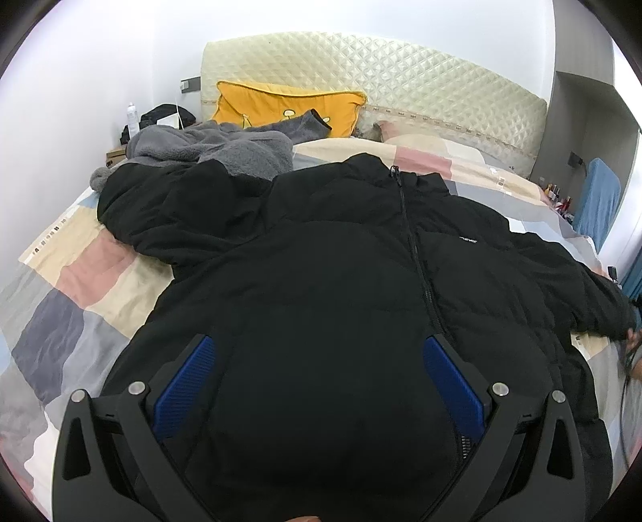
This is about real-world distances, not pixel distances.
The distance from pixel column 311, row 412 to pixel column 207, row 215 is 265 mm.
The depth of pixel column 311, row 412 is 135 mm.
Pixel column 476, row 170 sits 624 mm from the camera.
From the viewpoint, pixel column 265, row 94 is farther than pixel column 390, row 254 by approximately 519 mm.
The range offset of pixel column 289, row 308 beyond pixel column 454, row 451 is 108 mm.
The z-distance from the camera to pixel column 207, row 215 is 295 mm.
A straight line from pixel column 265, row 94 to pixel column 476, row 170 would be 825 mm long.
